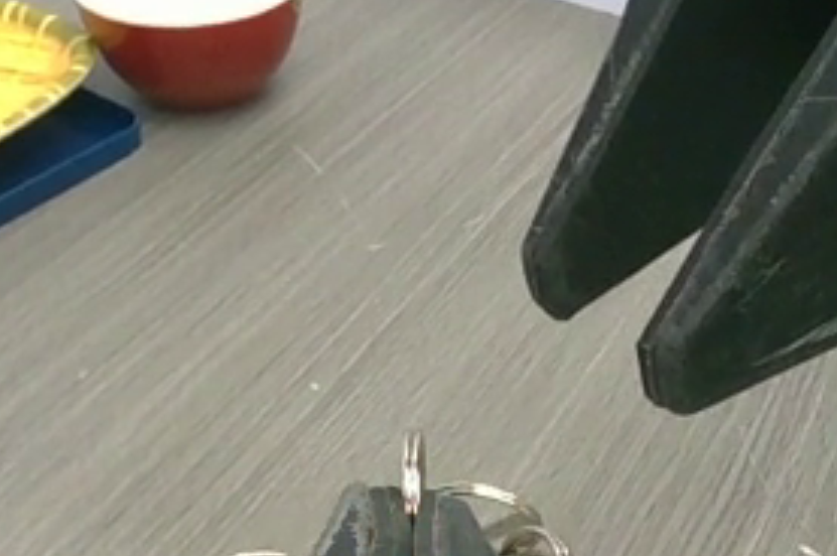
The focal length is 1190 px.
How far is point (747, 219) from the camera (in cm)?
14.4
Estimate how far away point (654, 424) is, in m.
0.45
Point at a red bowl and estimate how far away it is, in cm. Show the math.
Position in the image: (197, 25)
Endpoints: (83, 18), (297, 18)
Size in the image = 297 − 83 = 214 px
True size ≈ 10.2 cm
Distance = focal length × true size ÷ size in the image = 1190 × 10.2 ÷ 214 = 56.7 cm
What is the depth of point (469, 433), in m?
0.45
